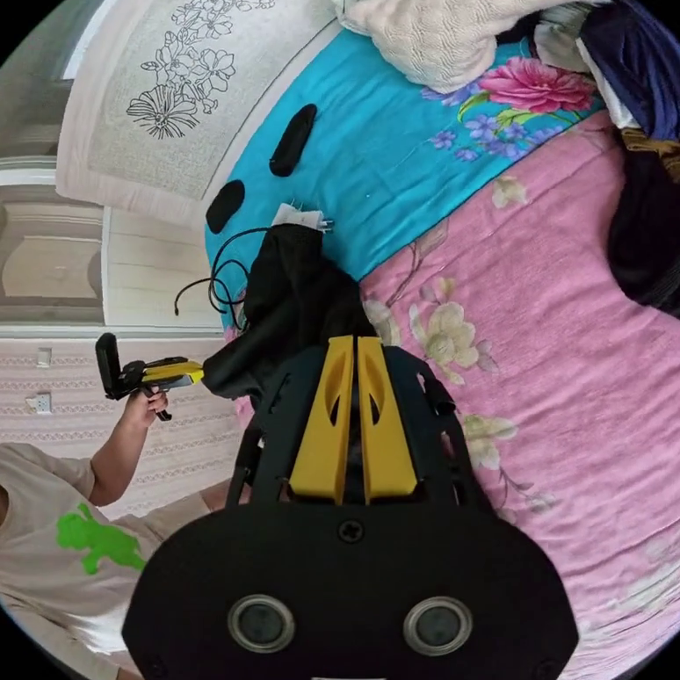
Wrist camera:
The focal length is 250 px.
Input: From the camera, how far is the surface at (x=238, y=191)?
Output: 56.9 cm.
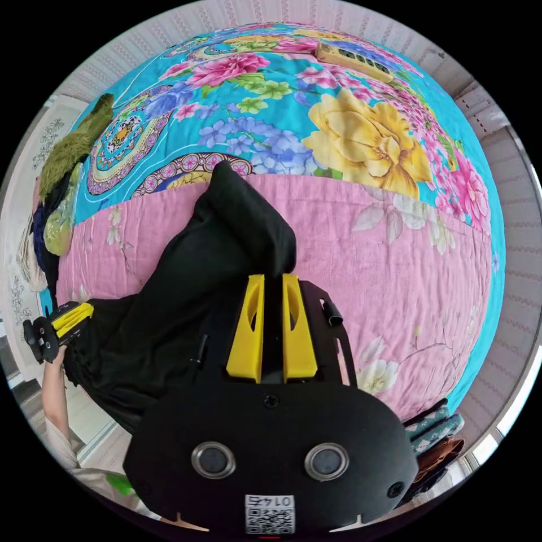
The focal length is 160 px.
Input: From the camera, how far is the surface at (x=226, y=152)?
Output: 16.9 cm.
